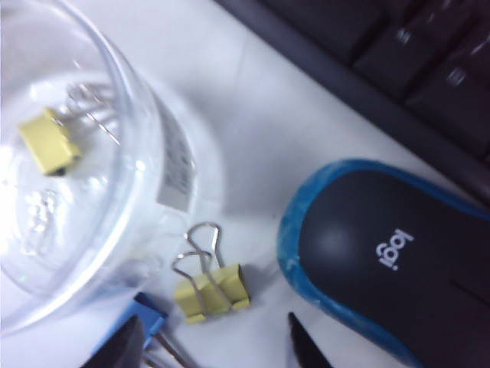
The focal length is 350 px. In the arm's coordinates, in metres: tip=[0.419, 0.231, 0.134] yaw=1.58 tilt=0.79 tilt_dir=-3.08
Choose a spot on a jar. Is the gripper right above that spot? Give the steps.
Jar: pixel (136, 195)
Spot straight below the gripper: (232, 304)
Gap right in the picture ≈ -0.021 m
Gap up in the picture ≈ 0.032 m
Picture right, in the arm's axes = (cos(yaw), sin(yaw)) = (cos(1.58), sin(1.58)) = (-0.009, 1.000)
Picture up, in the arm's axes = (-sin(yaw), cos(yaw)) = (-1.000, -0.009)
Move = gap right × picture right + gap up × picture up = -0.021 × (-0.009, 1.000) + 0.032 × (-1.000, -0.009) = (-0.032, -0.021) m
Target = tip + move = (0.419, 0.231) + (-0.032, -0.021) = (0.387, 0.210) m
Distance to move = √((-0.032)² + (-0.021)²) = 0.038 m
Lined up (within 0.02 m)? 0.038 ≥ 0.02, so no
